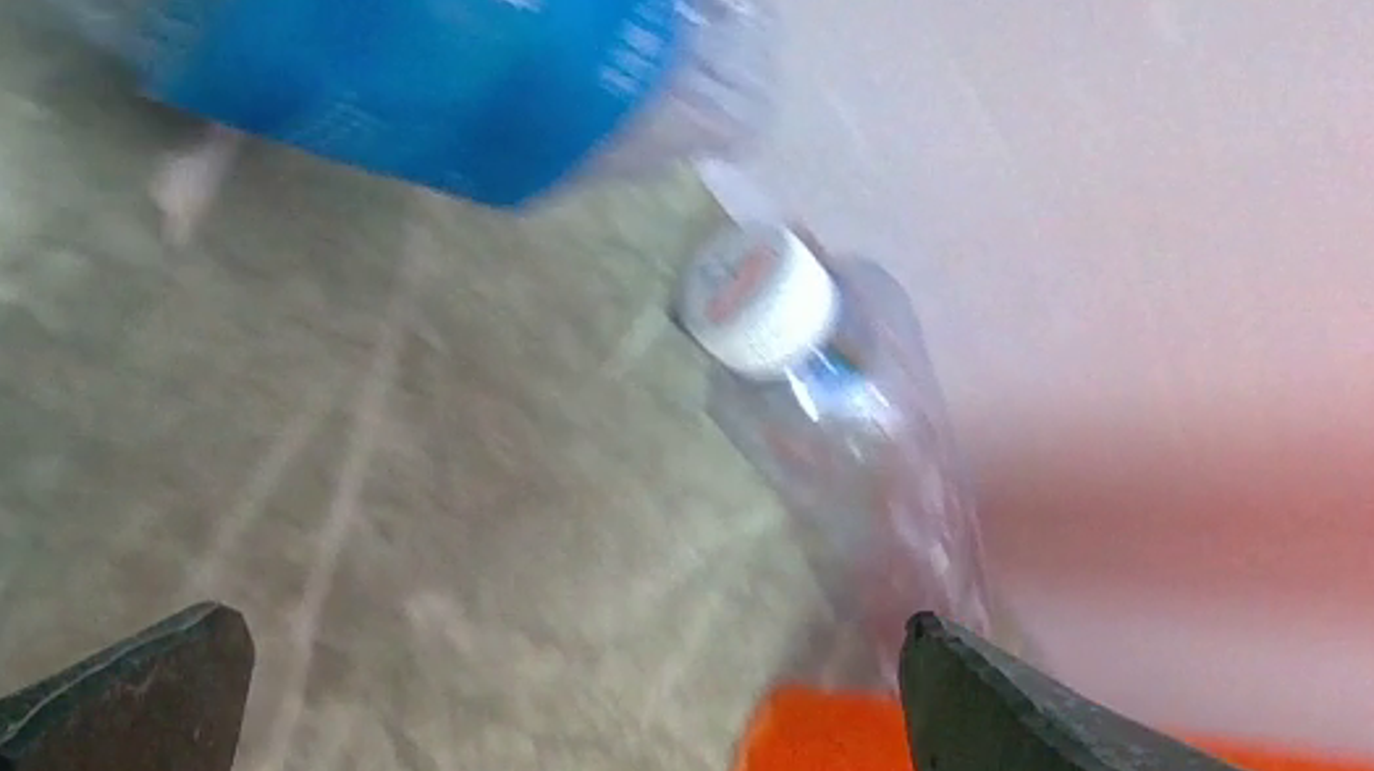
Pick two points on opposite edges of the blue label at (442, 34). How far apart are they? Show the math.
Physical span ≈ 7.6 cm
Opposite edges: (153, 34), (675, 34)
Span in the image = 675 - 153 = 522 px
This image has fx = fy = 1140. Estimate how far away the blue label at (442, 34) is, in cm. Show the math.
Depth = focal length × physical span / span in the image = 1140 × 7.6 / 522 = 16.6 cm
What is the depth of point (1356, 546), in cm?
36.5
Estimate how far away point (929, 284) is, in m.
0.302
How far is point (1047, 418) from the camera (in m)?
0.349
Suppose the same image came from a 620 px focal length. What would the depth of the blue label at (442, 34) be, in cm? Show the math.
Depth = focal length × physical span / span in the image = 620 × 7.6 / 522 = 9.0 cm
